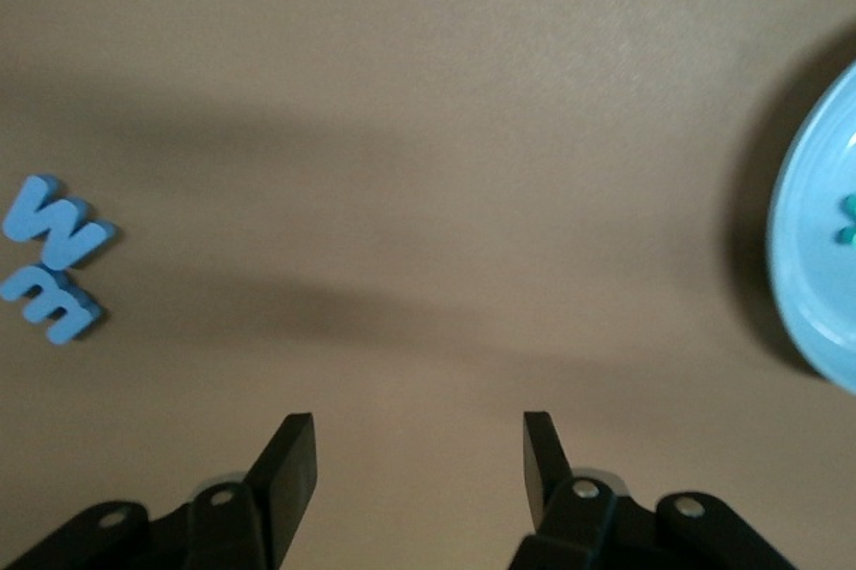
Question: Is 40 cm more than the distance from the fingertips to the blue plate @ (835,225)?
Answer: Yes.

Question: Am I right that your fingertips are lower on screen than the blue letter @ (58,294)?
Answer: Yes.

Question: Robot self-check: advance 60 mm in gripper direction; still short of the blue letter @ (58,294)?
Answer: Yes.

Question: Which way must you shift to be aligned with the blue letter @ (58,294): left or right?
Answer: Left.

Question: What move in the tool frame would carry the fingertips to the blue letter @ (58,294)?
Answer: 16.8 cm to the left / 2.2 cm up / 8.7 cm forward.

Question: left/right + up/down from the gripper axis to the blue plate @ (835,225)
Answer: 19.5 cm to the right / 5.2 cm up.

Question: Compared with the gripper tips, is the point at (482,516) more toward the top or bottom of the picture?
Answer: Bottom.

